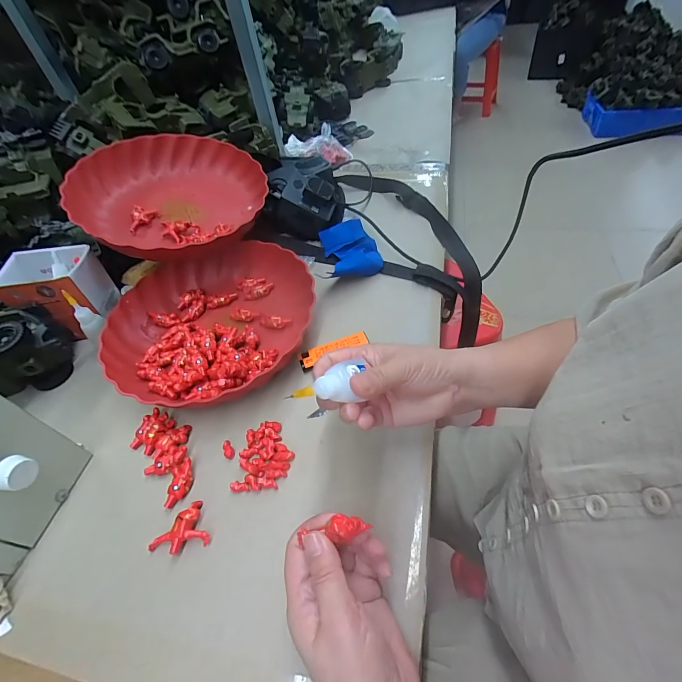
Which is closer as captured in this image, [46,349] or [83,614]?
[83,614]

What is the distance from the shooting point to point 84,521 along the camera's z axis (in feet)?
1.06

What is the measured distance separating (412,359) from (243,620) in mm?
232

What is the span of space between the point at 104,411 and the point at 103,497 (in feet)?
0.33

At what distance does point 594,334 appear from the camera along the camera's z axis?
9.85 inches

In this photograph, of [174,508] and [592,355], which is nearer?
[592,355]

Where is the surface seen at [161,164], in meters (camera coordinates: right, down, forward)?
(-0.274, -0.269, 0.549)

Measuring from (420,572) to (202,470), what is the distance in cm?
21.1

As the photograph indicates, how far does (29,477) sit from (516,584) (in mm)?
391

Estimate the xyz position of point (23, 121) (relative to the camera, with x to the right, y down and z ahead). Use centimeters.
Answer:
(-61.3, -42.3, 69.8)

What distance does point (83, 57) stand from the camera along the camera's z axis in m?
0.73

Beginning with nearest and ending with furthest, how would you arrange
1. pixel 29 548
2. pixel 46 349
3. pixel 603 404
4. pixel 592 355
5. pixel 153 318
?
pixel 603 404
pixel 592 355
pixel 29 548
pixel 46 349
pixel 153 318

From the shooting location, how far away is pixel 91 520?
1.063 ft

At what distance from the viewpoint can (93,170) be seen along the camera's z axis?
495 millimetres

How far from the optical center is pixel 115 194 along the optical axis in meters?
0.51

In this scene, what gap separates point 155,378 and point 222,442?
0.12 metres

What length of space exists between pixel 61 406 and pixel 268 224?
36.4cm

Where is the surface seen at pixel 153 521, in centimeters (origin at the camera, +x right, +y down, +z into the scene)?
(-16.4, 15.8, 31.5)

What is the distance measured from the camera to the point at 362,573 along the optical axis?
260 mm

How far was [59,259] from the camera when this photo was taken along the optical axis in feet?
1.47

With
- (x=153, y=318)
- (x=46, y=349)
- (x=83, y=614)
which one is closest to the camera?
(x=83, y=614)

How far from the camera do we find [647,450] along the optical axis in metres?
0.19

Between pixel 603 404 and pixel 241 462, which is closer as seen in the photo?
pixel 603 404
